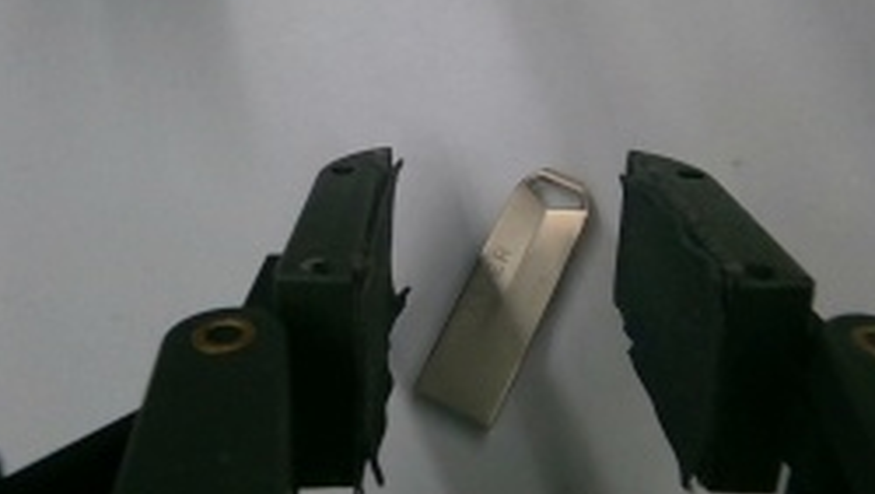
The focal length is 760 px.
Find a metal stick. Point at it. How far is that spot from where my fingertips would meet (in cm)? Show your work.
Where the fingertips would meet: pixel (493, 198), depth ≈ 11.2 cm
Metal stick: pixel (505, 292), depth ≈ 11.2 cm
Ahead = object depth - fingertip depth = 11.2 - 11.2 = 0.0 cm
Right of the fingertips ≈ 0.2 cm
Down from the fingertips ≈ 1.4 cm
Distance = sqrt(ahead^2 + right^2 + down^2) = sqrt(0.0^2 + 0.2^2 + 1.4^2) = 1.4 cm
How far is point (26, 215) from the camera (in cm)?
12.7
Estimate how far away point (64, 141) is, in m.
0.132
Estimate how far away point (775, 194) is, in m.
0.117
